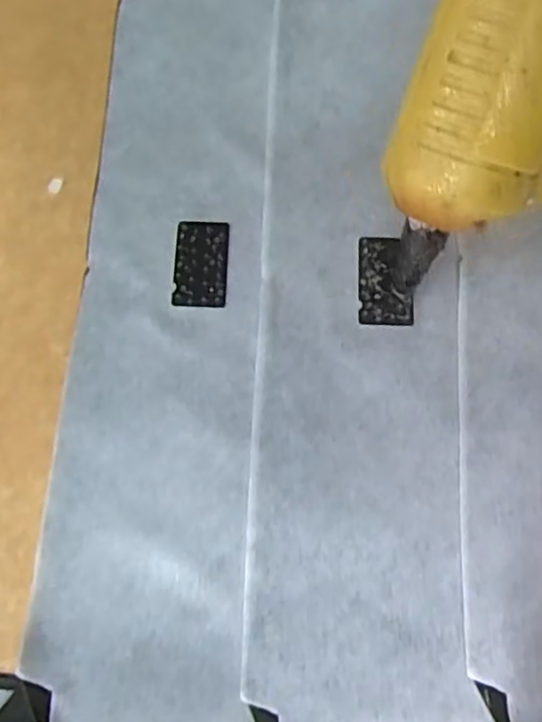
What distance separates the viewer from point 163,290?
193 millimetres

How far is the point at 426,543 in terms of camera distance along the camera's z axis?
16.5 cm

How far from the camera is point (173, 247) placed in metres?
0.20

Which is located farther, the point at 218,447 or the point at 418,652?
the point at 218,447

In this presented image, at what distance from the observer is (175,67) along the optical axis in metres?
0.22

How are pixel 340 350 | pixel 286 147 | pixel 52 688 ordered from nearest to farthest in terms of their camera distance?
1. pixel 52 688
2. pixel 340 350
3. pixel 286 147

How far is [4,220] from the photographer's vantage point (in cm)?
20.6

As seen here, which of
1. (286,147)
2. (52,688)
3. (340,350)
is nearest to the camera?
(52,688)

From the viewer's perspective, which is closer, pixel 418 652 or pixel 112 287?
pixel 418 652

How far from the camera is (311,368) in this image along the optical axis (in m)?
0.18

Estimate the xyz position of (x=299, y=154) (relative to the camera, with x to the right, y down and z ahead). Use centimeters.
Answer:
(0.9, -6.7, 20.9)

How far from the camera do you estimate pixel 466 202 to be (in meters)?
0.15

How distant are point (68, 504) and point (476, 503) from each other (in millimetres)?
107

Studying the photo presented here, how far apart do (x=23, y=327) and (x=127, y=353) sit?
1.34 inches

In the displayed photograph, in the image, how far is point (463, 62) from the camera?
144mm

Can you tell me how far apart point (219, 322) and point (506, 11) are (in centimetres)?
10.6

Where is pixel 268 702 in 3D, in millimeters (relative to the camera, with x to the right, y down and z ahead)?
(0, 81, 152)

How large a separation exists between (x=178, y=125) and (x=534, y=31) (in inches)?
4.65

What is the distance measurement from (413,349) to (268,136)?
0.287 feet

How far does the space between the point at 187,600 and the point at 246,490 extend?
0.03 m

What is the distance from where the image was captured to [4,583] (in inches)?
6.53

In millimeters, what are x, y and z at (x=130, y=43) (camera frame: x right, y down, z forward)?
(-50, -112, 227)

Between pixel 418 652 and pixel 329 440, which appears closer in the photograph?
pixel 418 652
